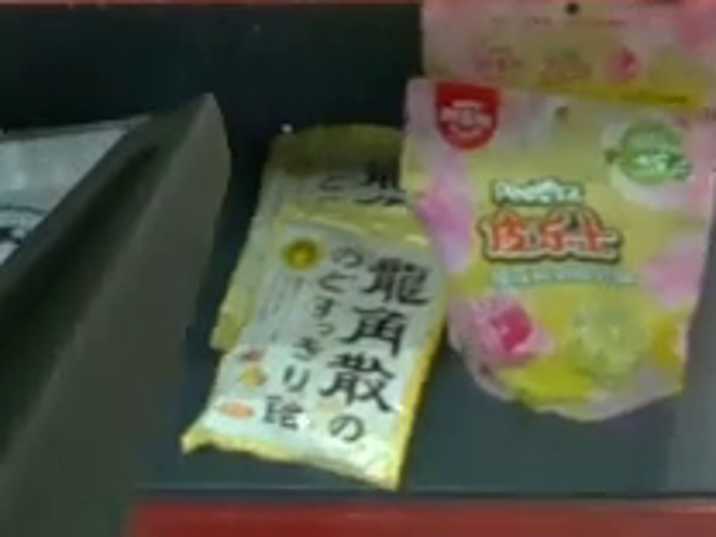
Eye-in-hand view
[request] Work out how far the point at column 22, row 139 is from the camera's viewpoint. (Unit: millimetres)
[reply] 847 millimetres
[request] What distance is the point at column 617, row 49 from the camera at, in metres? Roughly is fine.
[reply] 0.63 metres
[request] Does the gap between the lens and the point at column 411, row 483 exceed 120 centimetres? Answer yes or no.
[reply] No
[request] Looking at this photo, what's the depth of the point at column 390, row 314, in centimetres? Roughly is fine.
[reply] 72 centimetres
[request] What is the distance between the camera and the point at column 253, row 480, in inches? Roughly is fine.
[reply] 27 inches
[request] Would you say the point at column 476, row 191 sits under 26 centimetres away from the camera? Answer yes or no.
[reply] No
